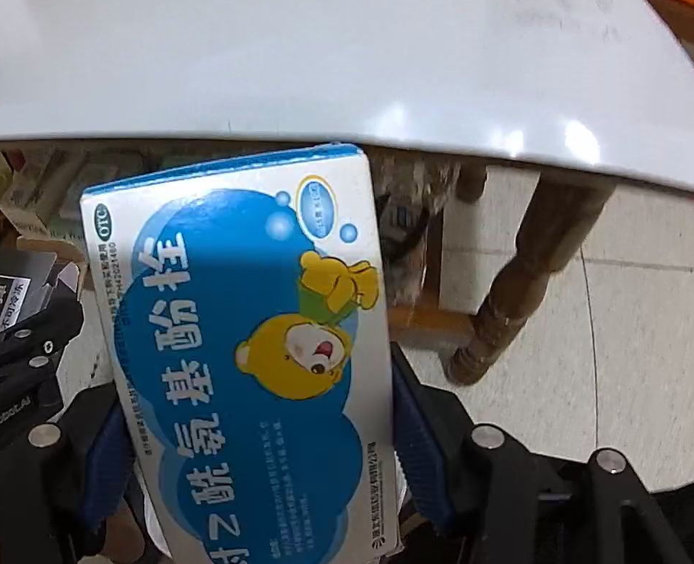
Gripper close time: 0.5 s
(1) Find the distance between pixel (110,502) and the camera.
Solution: approximately 0.069 metres
(2) Tell me how far into the scene pixel (349,249) sits, measured from the camera.
Solution: approximately 0.088 metres
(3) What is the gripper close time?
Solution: 0.5 s
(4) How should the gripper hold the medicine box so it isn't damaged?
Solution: Grip it gently by its sides so the cardboard isn't crushed.
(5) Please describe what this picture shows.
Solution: A black gripper holds a blue and white medicine box with Chinese writing and a yellow cartoon character, near a glossy white surface with a turned wooden leg and a tiled floor behind it.
(6) Need depth of the cartoon bear located at (248,362) from the camera.
Solution: approximately 0.086 metres
(7) distance from camera to pixel (383,154)?
Solution: approximately 0.190 metres
